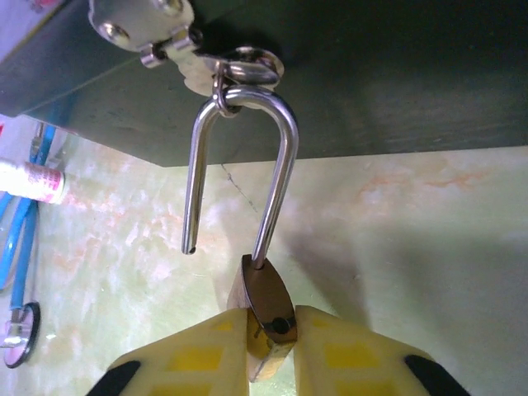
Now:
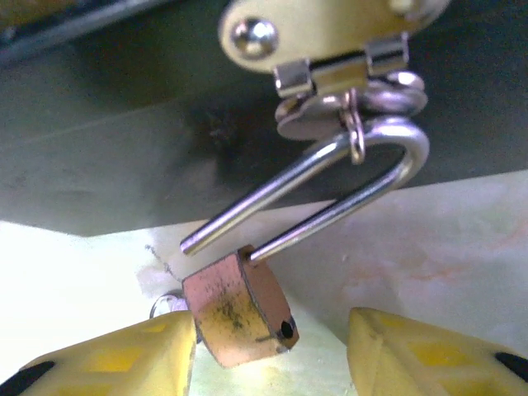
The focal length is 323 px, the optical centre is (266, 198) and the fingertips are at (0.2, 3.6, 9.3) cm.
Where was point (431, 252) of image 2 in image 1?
[452, 160]
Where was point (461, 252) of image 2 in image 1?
[486, 159]
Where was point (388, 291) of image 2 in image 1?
[403, 197]
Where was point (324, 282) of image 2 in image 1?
[346, 188]
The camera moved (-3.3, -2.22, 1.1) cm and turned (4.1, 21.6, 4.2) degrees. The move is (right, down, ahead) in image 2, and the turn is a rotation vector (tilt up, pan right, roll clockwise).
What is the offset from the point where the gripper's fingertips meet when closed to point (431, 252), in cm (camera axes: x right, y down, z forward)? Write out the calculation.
Match in image 1: (452, 160)
Lens distortion: small
Without the rotation = (452, 160) rotated by (-4.1, -21.6, -4.2) degrees = (311, 179)
Disparity in x = 311 - 431 = -120 px
Pixels from centre = 311 - 266 = 45 px
Depth = (focal length * move right - pixels from centre * move ahead) / disparity = (323 * (-3.3) - 45 * 1.1) / (-120) = (-1065.9 - 49.5) / (-120) = -1115.4 / (-120) = 9.3 cm
Right of the camera = (x - centre x) * depth / focal length = (431 - 266) * 9.3 / 323 = 4.8 cm
Down from the camera = (y - centre y) * depth / focal length = (252 - 198) * 9.3 / 323 = 1.6 cm
Offset = (right, down, depth) - fingertips = (4.8, 1.6, 9.3) - (0.2, 3.6, 9.3) = (4.6, -2.0, 0.0) cm
Would the fingertips close on that exact spot? maybe
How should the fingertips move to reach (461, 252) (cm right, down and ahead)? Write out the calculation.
Match in image 1: (486, 159)
Lens distortion: small
Without the rotation = (486, 159) rotated by (-4.1, -21.6, -4.2) degrees = (336, 177)
Disparity in x = 336 - 461 = -125 px
Pixels from centre = 336 - 266 = 70 px
Depth = (focal length * move right - pixels from centre * move ahead) / disparity = (323 * (-3.3) - 70 * 1.1) / (-125) = (-1065.9 - 77) / (-125) = -1142.9 / (-125) = 9.1 cm
Right of the camera = (x - centre x) * depth / focal length = (461 - 266) * 9.1 / 323 = 5.5 cm
Down from the camera = (y - centre y) * depth / focal length = (252 - 198) * 9.1 / 323 = 1.5 cm
Offset = (right, down, depth) - fingertips = (5.5, 1.5, 9.1) - (0.2, 3.6, 9.3) = (5.3, -2.1, -0.2) cm
Would the fingertips close on that exact spot? no
